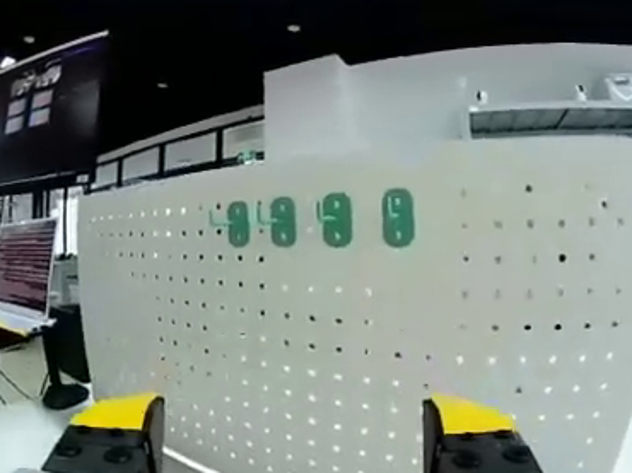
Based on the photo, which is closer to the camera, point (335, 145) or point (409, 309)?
point (409, 309)

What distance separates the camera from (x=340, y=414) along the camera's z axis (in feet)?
0.986

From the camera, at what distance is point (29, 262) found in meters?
0.677

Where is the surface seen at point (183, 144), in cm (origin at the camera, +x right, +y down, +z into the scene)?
(-169.8, -119.8, 435.3)

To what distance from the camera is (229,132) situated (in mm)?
4025

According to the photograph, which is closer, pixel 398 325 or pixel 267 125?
pixel 398 325

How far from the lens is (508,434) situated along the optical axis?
0.075 meters

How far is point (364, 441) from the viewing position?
291 millimetres

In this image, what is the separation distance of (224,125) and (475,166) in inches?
155.81

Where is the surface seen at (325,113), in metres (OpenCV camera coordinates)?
(0.088, -1.017, 2.880)

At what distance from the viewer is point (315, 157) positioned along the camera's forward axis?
30.8 cm

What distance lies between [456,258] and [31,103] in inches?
35.14

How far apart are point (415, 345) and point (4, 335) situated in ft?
1.166

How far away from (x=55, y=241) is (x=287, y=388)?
0.669 meters

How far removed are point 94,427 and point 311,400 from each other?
0.270 m

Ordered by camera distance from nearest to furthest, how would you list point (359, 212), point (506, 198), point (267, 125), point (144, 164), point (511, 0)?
point (506, 198), point (359, 212), point (511, 0), point (267, 125), point (144, 164)

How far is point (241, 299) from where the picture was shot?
1.132ft

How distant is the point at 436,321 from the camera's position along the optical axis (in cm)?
26.6

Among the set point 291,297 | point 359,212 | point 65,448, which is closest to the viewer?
point 65,448

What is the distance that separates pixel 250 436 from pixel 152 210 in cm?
28.4

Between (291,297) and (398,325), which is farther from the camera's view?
(291,297)

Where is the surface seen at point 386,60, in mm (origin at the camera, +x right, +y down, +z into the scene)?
(621, -1478, 2765)

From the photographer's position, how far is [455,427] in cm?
8.4
